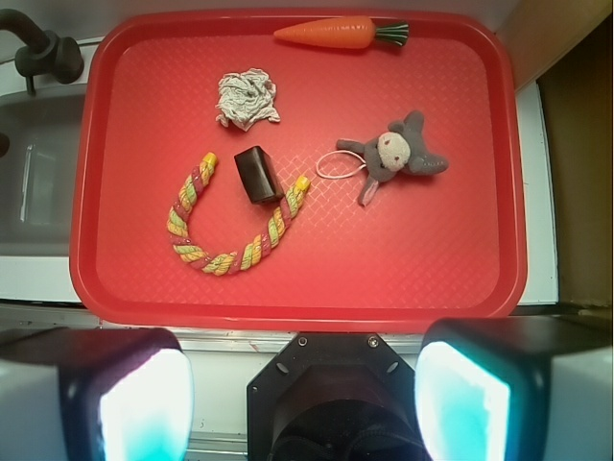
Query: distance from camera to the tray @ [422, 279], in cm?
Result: 28.2
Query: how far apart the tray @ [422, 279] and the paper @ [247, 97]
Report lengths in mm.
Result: 225
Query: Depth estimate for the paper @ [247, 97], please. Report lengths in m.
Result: 0.280
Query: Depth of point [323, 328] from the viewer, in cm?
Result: 26.9
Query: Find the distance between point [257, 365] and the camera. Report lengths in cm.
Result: 27.9
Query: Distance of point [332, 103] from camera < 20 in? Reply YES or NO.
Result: YES
